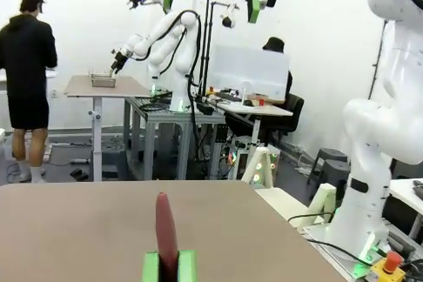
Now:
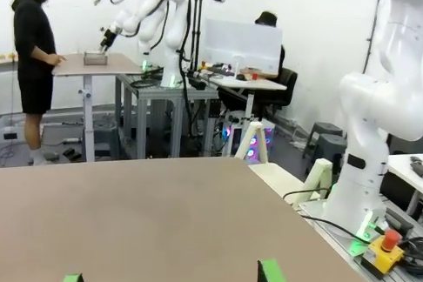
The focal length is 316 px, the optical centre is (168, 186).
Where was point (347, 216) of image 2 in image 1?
[350, 239]
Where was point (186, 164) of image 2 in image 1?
[194, 186]
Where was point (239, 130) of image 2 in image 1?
[245, 156]
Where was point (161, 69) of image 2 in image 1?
[170, 93]
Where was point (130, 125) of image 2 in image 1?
[138, 148]
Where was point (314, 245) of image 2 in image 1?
[317, 265]
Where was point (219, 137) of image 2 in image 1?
[225, 161]
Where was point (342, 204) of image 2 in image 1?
[345, 227]
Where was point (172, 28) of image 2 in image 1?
[182, 52]
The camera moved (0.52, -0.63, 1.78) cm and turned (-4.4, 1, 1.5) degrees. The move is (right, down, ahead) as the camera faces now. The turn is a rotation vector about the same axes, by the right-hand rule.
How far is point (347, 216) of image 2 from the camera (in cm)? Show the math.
Same point in image 1: (350, 239)
Lens distortion: too large to triangulate
Depth ≈ 70.3 cm
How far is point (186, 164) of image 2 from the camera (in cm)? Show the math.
Same point in image 1: (194, 186)
Lens distortion: small
With the camera's turn undone = (194, 186) rotated by (4.4, -1, -1.5) degrees = (188, 161)
Shift in y = 161 - 164 = -3 px, too small to triangulate
Depth ≈ 71.5 cm
